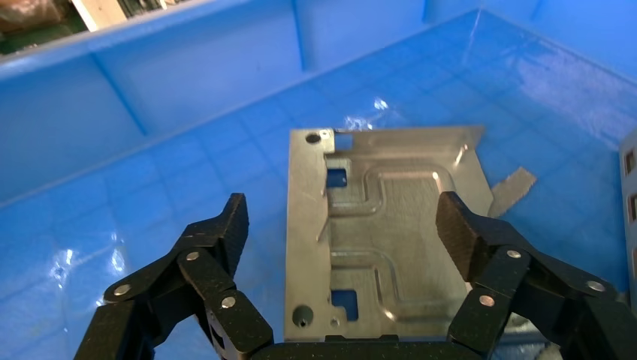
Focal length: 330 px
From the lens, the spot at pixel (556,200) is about 0.232 meters away.
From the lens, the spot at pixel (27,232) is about 0.243 meters away.
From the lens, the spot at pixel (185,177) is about 0.265 meters away.
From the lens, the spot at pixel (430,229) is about 0.218 meters away.
